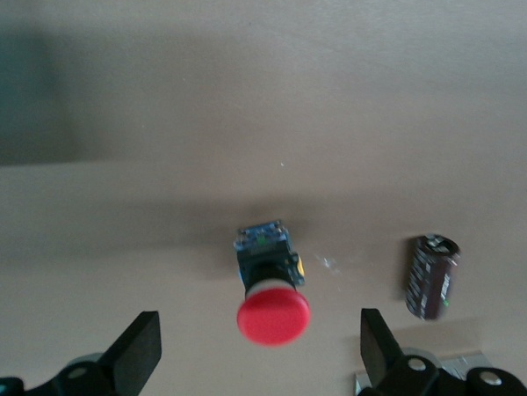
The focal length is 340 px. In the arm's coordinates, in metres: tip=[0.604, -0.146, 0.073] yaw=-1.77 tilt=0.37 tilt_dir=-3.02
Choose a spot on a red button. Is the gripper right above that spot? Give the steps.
Red button: pixel (274, 316)
Going straight down, the gripper lands at: (260, 293)
Gap right in the image ≈ 0.006 m
Gap up in the image ≈ -0.007 m
Image right, in the arm's axes = (cos(yaw), sin(yaw)) = (cos(-1.77), sin(-1.77)) = (-0.198, -0.980)
Image up, in the arm's axes = (-sin(yaw), cos(yaw)) = (0.980, -0.198)
Move = gap right × image right + gap up × image up = 0.006 × (-0.198, -0.980) + (-0.007) × (0.980, -0.198) = (-0.008, -0.004) m
Goal = tip + move = (0.604, -0.146) + (-0.008, -0.004) = (0.596, -0.150) m
Length of the move = √((-0.008)² + (-0.004)²) = 0.009 m
Lined up (within 0.02 m)? 0.009 < 0.02, so yes
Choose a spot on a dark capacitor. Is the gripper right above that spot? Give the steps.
Dark capacitor: pixel (436, 253)
Going straight down, the gripper lands at: (260, 293)
Gap right in the image ≈ 0.129 m
Gap up in the image ≈ -0.021 m, after correcting for the viewing angle (in raw pixels, the point is above the landing spot)
Image right, in the arm's axes = (cos(yaw), sin(yaw)) = (cos(-1.77), sin(-1.77)) = (-0.198, -0.980)
Image up, in the arm's axes = (-sin(yaw), cos(yaw)) = (0.980, -0.198)
Move = gap right × image right + gap up × image up = 0.129 × (-0.198, -0.980) + (-0.021) × (0.980, -0.198) = (-0.046, -0.122) m
Goal = tip + move = (0.604, -0.146) + (-0.046, -0.122) = (0.558, -0.268) m
Length of the move = √((-0.046)² + (-0.122)²) = 0.130 m
Lined up (within 0.02 m)? 0.130 ≥ 0.02, so no
